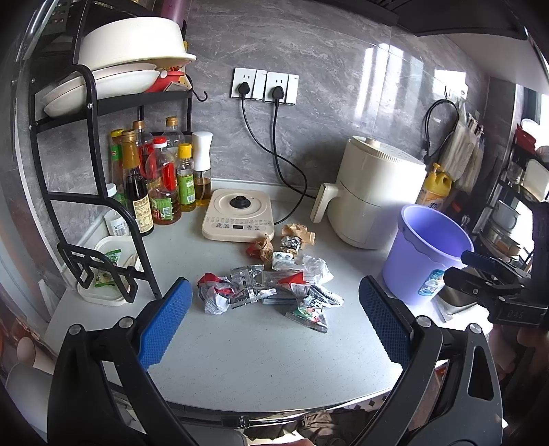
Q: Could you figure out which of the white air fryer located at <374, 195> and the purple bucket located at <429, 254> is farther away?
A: The white air fryer, by depth.
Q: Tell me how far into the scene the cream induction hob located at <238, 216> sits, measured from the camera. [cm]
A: The camera is 52.1 centimeters from the cream induction hob located at <238, 216>.
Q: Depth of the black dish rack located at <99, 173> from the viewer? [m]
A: I'd estimate 0.179 meters.
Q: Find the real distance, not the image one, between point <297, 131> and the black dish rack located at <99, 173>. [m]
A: Estimated: 0.511 meters.
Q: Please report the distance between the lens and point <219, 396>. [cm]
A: It's roughly 20.5 centimeters from the lens.
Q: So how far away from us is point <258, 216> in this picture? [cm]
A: 53.2 centimeters.
